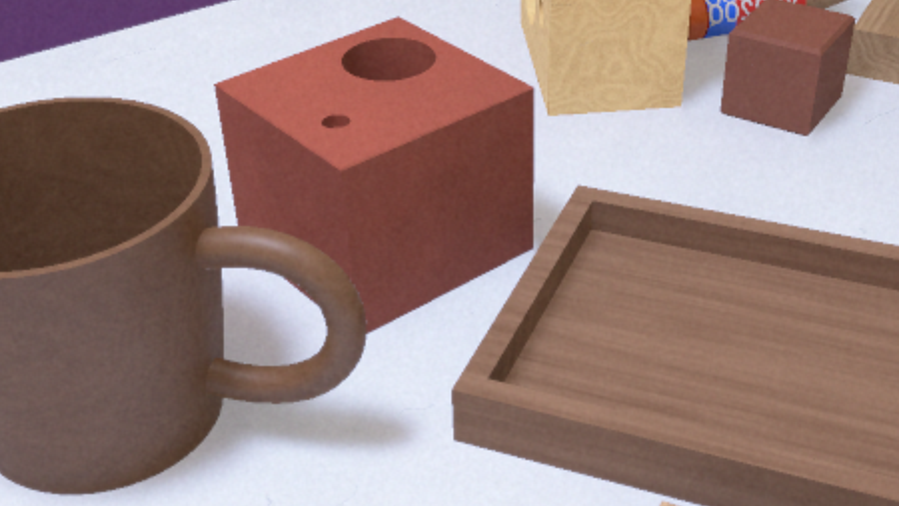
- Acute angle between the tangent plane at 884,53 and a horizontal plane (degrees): 90
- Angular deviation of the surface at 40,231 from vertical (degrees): 6
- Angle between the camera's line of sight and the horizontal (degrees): 35
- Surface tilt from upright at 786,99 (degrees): 0
